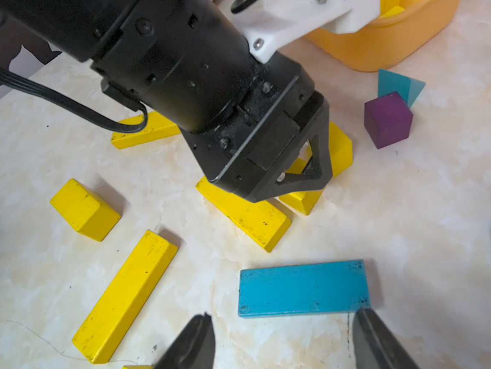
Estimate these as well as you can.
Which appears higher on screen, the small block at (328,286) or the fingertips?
the small block at (328,286)
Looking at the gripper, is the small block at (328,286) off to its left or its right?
right
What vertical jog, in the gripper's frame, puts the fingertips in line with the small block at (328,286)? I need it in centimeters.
6.7 down
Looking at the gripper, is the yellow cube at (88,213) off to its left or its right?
left
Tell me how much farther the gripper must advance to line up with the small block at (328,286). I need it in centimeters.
7.7
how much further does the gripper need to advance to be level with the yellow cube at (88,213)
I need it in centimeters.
14.8
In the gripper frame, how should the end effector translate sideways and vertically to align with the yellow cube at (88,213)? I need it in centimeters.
17.7 left; 6.3 down
